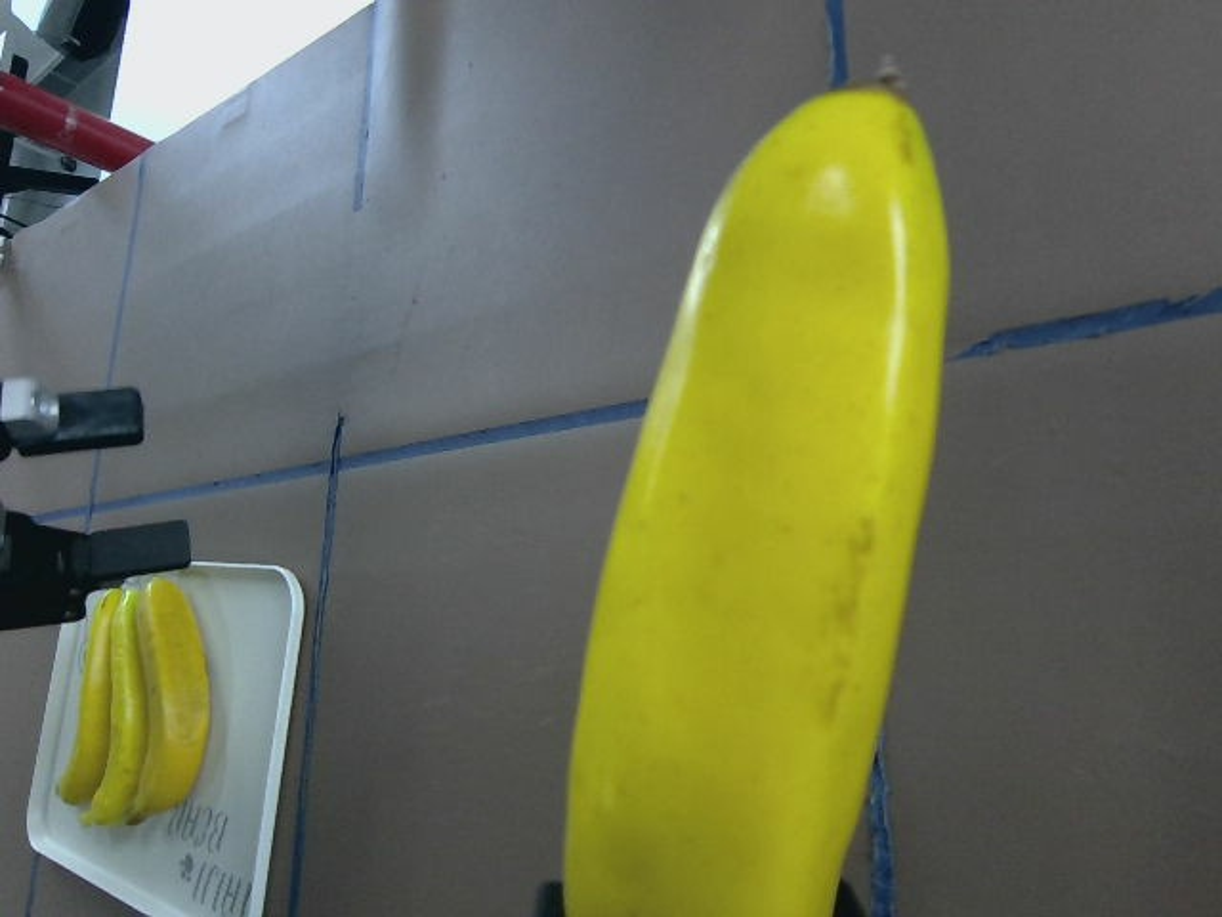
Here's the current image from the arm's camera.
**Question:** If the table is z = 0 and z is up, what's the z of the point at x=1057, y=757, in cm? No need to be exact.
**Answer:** 0

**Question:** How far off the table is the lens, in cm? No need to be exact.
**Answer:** 38

